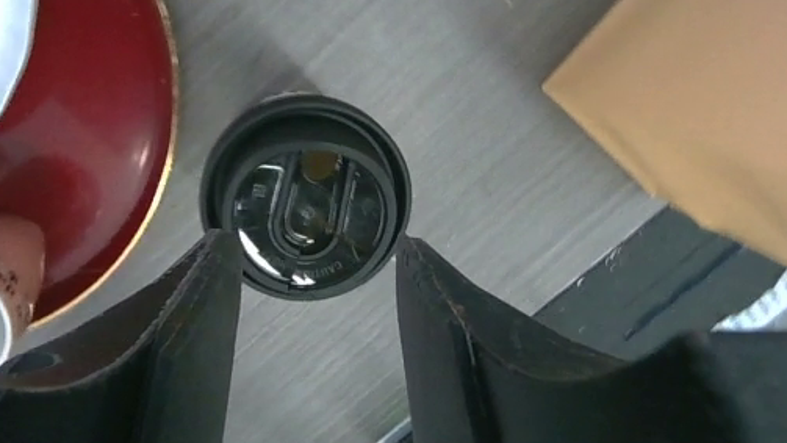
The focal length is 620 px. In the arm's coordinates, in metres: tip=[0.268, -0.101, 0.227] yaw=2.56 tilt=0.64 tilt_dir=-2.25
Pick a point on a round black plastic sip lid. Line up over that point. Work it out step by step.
Round black plastic sip lid: pixel (305, 177)
Where the gripper would land: (300, 160)
Error right in the picture ≈ 0.002 m
Error up in the picture ≈ -0.007 m
Picture right, in the arm's axes = (cos(yaw), sin(yaw)) = (cos(2.56), sin(2.56)) = (-0.836, 0.549)
Picture up, in the arm's axes = (-sin(yaw), cos(yaw)) = (-0.549, -0.836)
Move = error right · picture right + error up · picture up = 0.002 · (-0.836, 0.549) + (-0.007) · (-0.549, -0.836) = (0.002, 0.007) m
Goal = tip + move = (0.268, -0.101) + (0.002, 0.007) = (0.270, -0.094) m
Distance to move = √(0.002² + 0.007²) = 0.007 m
Lined up to begin with (within 0.02 m)? 0.007 < 0.02, so yes
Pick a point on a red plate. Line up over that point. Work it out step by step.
Red plate: pixel (75, 158)
Where the gripper would land: (300, 160)
Error right in the picture ≈ -0.122 m
Error up in the picture ≈ -0.023 m
Picture right, in the arm's axes = (cos(yaw), sin(yaw)) = (cos(2.56), sin(2.56)) = (-0.836, 0.549)
Picture up, in the arm's axes = (-sin(yaw), cos(yaw)) = (-0.549, -0.836)
Move = error right · picture right + error up · picture up = -0.122 · (-0.836, 0.549) + (-0.023) · (-0.549, -0.836) = (0.115, -0.048) m
Goal = tip + move = (0.268, -0.101) + (0.115, -0.048) = (0.383, -0.149) m
Distance to move = √(0.115² + (-0.048)²) = 0.125 m
Lined up to begin with (within 0.02 m)? 0.125 ≥ 0.02, so no
